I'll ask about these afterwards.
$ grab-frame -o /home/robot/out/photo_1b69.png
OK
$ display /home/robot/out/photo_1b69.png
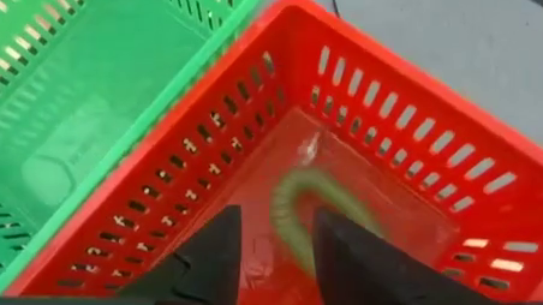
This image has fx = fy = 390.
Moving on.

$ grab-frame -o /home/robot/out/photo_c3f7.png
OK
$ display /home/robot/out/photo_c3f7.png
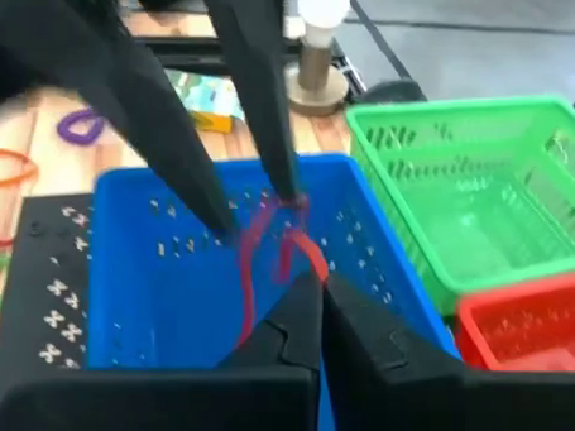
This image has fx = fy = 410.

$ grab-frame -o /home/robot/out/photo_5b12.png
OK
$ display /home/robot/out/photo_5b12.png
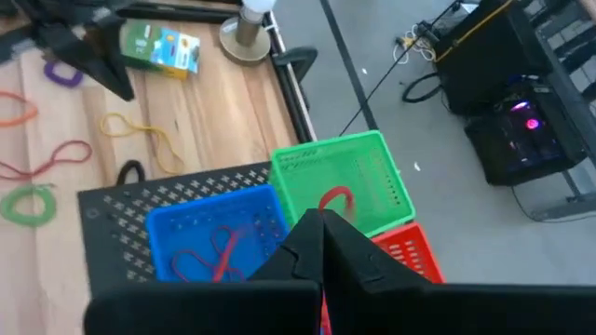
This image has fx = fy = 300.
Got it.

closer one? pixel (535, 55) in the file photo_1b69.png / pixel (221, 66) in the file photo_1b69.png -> Pixel (221, 66) in the file photo_1b69.png
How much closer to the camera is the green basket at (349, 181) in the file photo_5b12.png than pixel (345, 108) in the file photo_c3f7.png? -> 6.1 inches
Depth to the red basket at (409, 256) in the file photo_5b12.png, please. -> 14.0 inches
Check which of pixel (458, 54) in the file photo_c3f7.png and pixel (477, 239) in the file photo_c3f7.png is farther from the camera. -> Pixel (458, 54) in the file photo_c3f7.png
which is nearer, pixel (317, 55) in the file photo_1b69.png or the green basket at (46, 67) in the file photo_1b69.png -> Pixel (317, 55) in the file photo_1b69.png
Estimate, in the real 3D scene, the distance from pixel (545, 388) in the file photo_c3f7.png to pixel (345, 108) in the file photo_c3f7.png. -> 21.6 inches
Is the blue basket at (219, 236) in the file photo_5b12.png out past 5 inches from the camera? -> Yes
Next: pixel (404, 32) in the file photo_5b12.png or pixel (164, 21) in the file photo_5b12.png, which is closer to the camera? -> Pixel (164, 21) in the file photo_5b12.png
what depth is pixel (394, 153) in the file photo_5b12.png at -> 72.2 inches
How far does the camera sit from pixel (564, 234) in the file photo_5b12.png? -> 87.4 inches
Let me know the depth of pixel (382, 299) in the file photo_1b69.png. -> 2.5 inches
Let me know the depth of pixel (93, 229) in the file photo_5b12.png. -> 10.4 inches
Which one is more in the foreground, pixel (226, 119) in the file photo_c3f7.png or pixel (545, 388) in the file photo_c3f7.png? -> Pixel (545, 388) in the file photo_c3f7.png
